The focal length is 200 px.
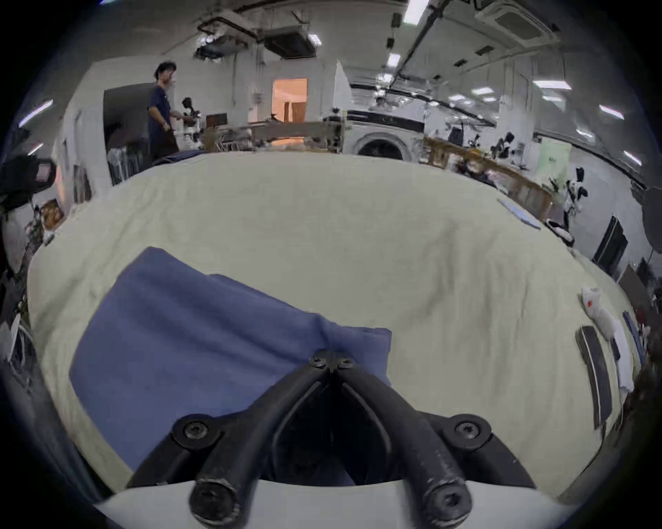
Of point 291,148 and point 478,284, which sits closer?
point 478,284

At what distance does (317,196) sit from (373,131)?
120.3cm

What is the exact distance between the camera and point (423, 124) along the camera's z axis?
1070mm

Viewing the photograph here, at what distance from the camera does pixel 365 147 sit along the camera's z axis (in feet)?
4.114

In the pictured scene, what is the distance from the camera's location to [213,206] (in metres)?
0.297

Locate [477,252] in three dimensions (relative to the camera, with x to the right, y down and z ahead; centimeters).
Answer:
(21.3, -1.8, 23.5)

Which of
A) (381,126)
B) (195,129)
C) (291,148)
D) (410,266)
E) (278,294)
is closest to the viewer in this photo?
(278,294)

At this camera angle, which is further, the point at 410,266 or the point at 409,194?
the point at 409,194

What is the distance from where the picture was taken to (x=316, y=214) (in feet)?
0.925

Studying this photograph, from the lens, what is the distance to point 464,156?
3.745ft

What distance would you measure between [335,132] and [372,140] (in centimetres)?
33.7

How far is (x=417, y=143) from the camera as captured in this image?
1.152 metres

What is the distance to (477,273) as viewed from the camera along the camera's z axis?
20.1 centimetres

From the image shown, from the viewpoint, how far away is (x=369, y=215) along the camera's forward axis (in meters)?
0.288

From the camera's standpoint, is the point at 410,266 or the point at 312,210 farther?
the point at 312,210

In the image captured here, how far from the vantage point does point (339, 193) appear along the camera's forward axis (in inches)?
14.08

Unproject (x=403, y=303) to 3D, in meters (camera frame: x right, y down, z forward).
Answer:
(0.066, 0.035, 0.169)

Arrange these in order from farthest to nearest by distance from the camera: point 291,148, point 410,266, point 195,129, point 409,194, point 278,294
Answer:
point 195,129 → point 291,148 → point 409,194 → point 410,266 → point 278,294

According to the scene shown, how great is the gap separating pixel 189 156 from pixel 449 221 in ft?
3.978

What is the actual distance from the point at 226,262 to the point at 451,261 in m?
0.263

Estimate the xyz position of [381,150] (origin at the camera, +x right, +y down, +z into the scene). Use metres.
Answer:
(0.371, -0.843, 1.259)

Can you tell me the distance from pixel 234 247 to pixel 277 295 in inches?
3.66

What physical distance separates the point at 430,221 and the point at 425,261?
121 mm
